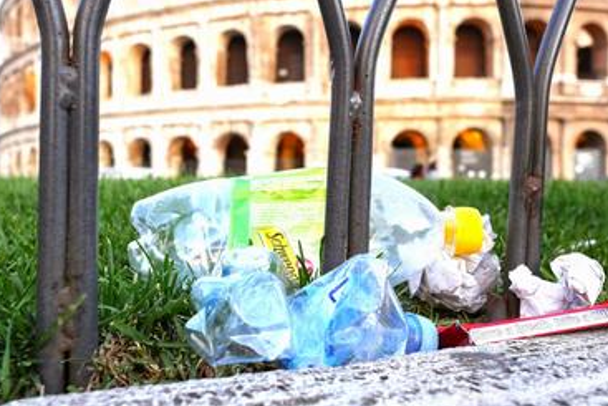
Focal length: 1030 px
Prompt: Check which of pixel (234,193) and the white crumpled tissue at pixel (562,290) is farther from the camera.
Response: pixel (234,193)

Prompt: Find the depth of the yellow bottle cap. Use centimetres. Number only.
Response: 67.0

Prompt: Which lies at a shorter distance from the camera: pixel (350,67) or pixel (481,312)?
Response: pixel (350,67)

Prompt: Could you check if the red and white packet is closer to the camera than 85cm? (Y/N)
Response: Y.

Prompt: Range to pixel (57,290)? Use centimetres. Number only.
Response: 48.9

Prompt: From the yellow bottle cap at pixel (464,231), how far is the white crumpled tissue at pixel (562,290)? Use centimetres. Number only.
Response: 8.7

